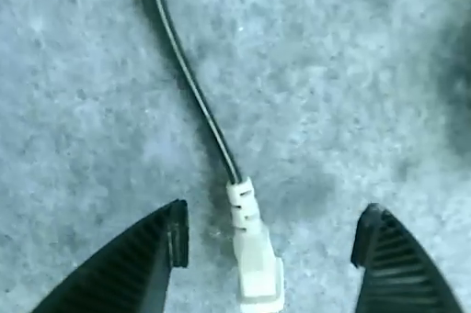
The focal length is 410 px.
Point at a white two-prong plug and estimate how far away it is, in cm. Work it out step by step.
Location: (261, 295)
Edge pixels: (237, 261), (278, 257)
Size in the image = sqrt((278 - 237)**2 + (261 - 257)**2) = 41 px
Real size ~ 1.3 cm
Distance = focal length * real size / size in the image = 410 * 1.3 / 41 = 13.0 cm
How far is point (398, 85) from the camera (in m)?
0.120
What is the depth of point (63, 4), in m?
0.107
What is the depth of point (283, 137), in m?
0.126
